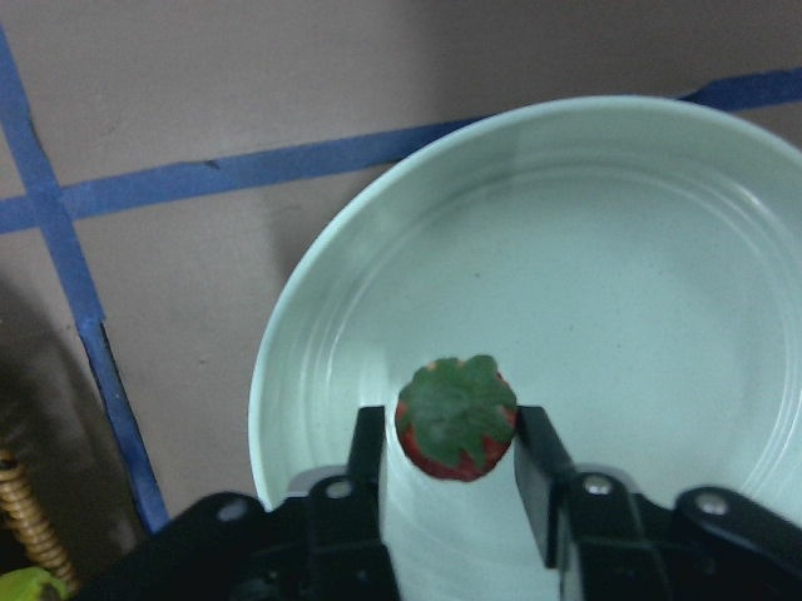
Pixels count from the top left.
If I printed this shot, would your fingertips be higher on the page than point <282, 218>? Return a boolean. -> false
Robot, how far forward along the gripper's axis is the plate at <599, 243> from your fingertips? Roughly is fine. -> around 3 centimeters
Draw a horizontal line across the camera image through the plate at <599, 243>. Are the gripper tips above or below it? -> below
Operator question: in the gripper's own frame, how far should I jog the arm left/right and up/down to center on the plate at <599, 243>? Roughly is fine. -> right by 4 centimeters, up by 5 centimeters
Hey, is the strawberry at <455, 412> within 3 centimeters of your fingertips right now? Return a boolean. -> true
